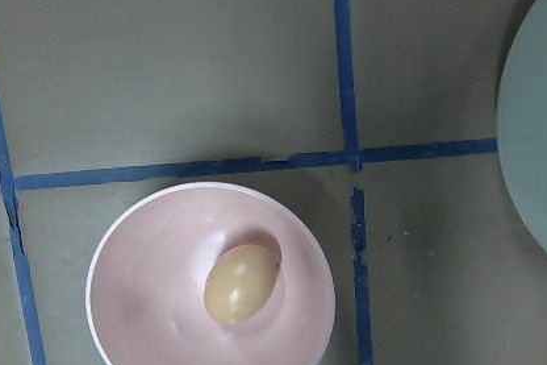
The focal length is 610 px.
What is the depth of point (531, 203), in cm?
37.1
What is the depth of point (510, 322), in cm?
42.7
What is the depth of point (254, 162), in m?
0.400
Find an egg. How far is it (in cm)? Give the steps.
Pixel: (243, 276)
Endpoints: (218, 320), (262, 247)
Span in pixels = sqrt((262 - 218)^2 + (320 - 247)^2) = 85 px
True span: about 5.5 cm
Distance = focal length * true span / span in pixels = 610 * 5.5 / 85 = 39.5 cm
